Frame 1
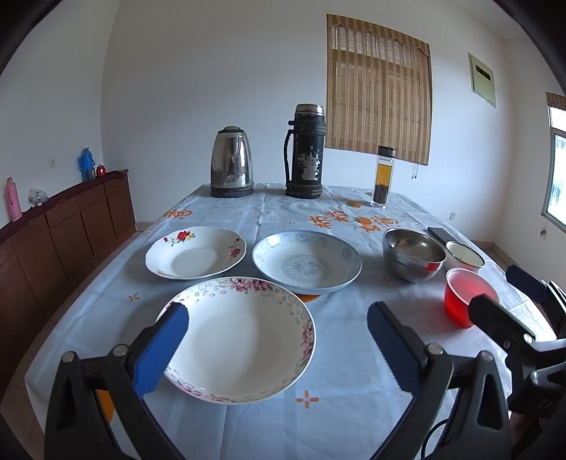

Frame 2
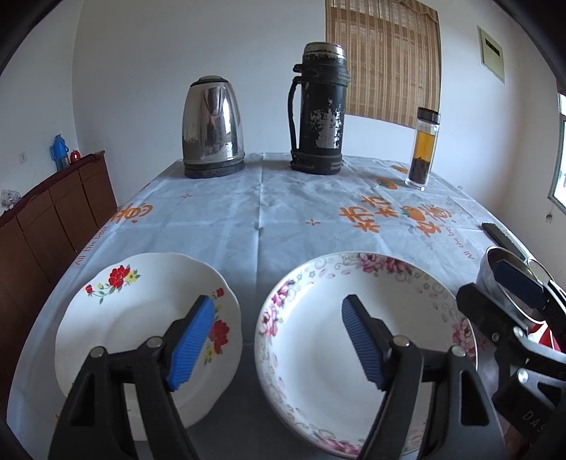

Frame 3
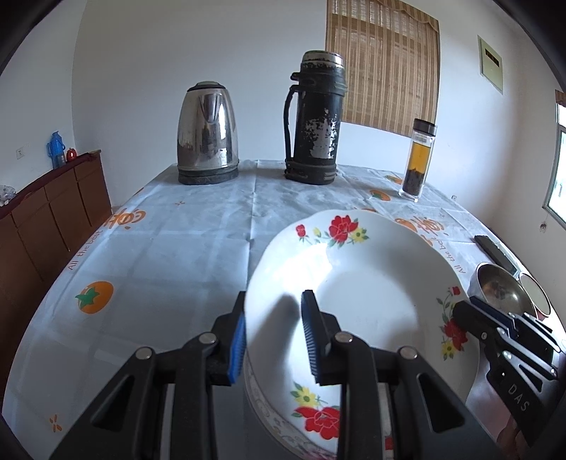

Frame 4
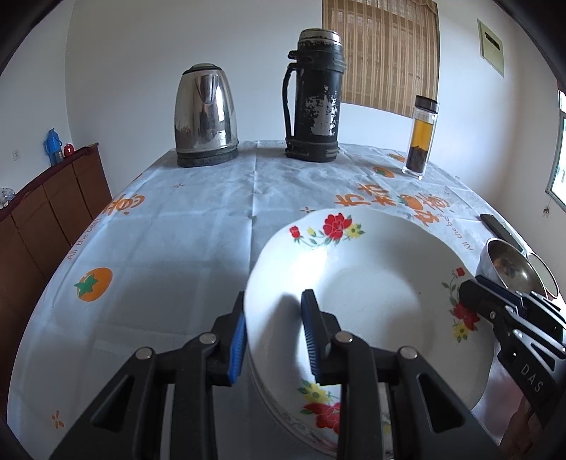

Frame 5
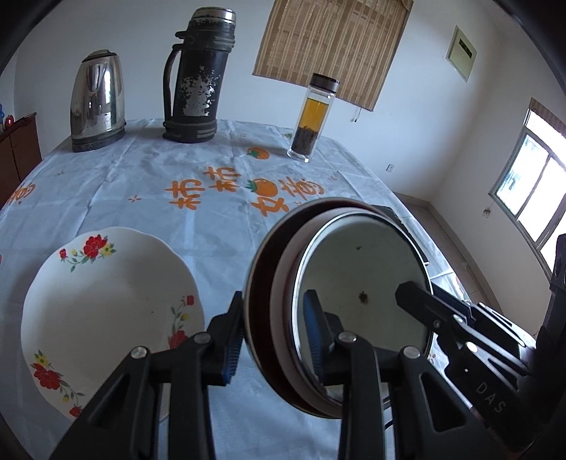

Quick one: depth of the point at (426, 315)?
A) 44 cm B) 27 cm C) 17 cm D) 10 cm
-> D) 10 cm
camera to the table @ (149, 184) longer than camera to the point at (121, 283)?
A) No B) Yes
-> B) Yes
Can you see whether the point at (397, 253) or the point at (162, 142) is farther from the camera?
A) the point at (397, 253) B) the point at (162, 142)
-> B) the point at (162, 142)
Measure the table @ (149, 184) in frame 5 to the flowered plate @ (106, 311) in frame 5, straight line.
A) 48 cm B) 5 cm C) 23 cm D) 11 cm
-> C) 23 cm
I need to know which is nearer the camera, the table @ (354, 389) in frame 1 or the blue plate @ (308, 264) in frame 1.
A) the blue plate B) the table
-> B) the table
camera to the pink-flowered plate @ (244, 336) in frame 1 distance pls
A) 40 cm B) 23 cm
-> B) 23 cm
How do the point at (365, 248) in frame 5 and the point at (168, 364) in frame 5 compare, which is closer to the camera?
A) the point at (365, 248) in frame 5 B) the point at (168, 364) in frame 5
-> B) the point at (168, 364) in frame 5
